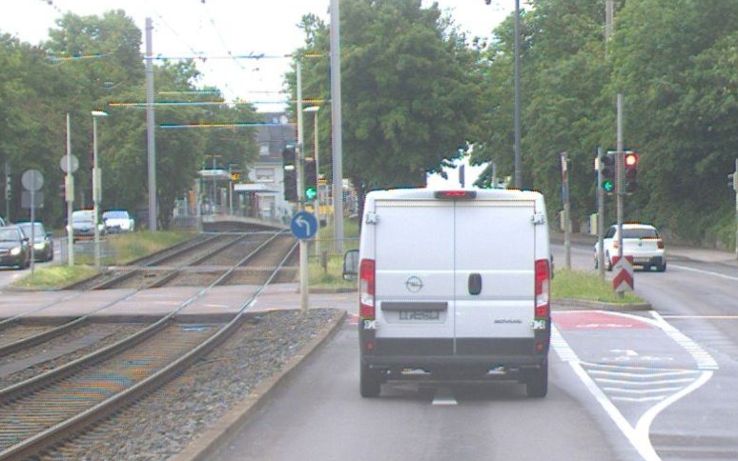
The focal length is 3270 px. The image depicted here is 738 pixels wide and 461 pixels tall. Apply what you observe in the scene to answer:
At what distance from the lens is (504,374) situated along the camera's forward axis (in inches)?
1359

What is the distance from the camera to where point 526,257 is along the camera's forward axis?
33.7 m

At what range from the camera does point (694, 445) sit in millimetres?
27341

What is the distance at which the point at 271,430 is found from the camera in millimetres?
28905

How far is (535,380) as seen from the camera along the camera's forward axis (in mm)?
34549

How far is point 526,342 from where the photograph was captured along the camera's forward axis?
3363 centimetres

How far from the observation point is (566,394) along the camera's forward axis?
112ft

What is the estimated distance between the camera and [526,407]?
32.8 m

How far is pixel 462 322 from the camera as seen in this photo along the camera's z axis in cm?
3353
